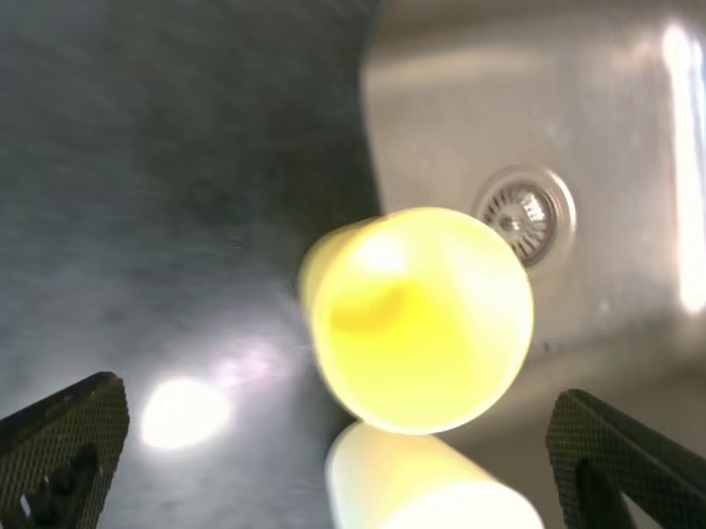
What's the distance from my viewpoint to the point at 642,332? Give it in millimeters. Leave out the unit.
313
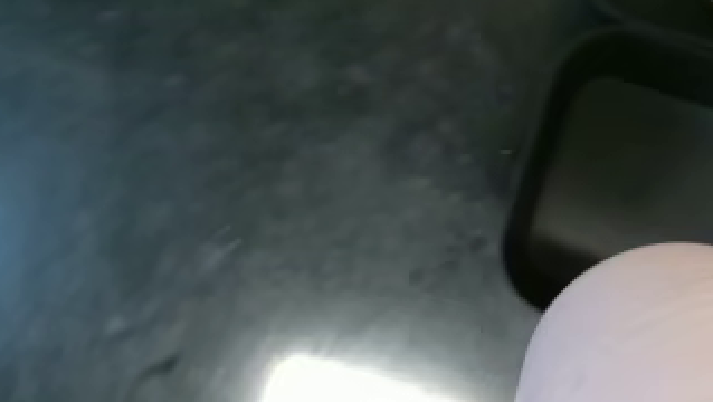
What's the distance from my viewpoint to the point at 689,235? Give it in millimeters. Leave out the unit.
230
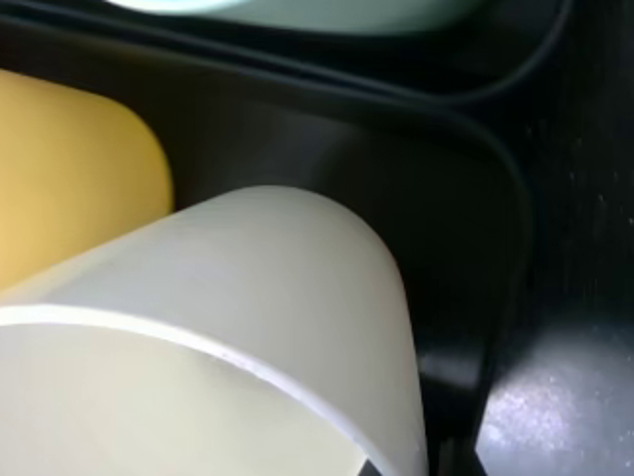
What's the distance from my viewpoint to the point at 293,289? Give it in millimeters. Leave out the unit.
92
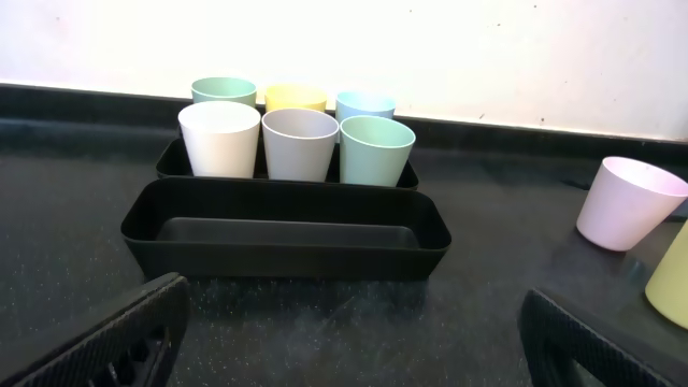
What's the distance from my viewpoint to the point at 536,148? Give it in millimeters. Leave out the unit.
527
